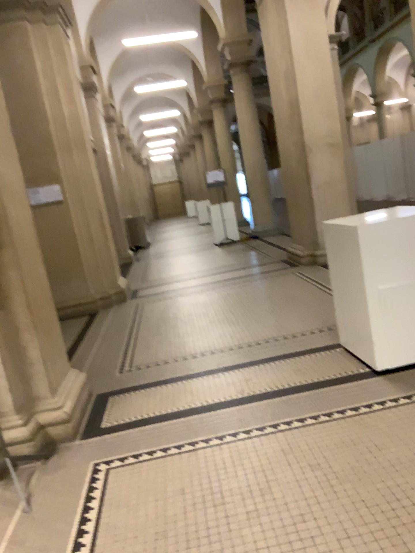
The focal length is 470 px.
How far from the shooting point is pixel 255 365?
11.7 feet

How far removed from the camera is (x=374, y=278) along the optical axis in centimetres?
292

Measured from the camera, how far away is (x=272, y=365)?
351 cm

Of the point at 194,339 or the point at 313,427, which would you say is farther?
the point at 194,339

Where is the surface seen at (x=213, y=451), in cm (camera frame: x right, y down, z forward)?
(3, 95, 250)

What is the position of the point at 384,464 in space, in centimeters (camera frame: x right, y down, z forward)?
(81, 87, 214)

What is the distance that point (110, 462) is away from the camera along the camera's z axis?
2.57 m

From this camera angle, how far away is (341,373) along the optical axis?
10.3 feet

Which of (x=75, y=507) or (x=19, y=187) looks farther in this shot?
(x=19, y=187)

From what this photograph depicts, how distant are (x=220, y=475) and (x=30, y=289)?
166 centimetres

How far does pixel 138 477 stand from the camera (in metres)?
2.39

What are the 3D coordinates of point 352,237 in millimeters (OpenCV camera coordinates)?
(938, -243, 3031)

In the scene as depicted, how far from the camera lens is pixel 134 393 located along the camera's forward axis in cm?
346

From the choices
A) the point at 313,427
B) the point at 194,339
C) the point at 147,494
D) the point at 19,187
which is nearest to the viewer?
the point at 147,494

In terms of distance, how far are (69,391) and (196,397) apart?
2.83ft

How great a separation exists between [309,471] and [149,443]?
0.97 m

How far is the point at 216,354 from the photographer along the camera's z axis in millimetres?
3957

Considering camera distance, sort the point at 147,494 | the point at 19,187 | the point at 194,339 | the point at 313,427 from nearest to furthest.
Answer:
the point at 147,494
the point at 313,427
the point at 19,187
the point at 194,339

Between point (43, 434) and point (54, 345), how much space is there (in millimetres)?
582

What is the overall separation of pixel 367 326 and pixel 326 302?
186cm

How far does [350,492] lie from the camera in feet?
6.57

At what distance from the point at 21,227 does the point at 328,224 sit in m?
2.01
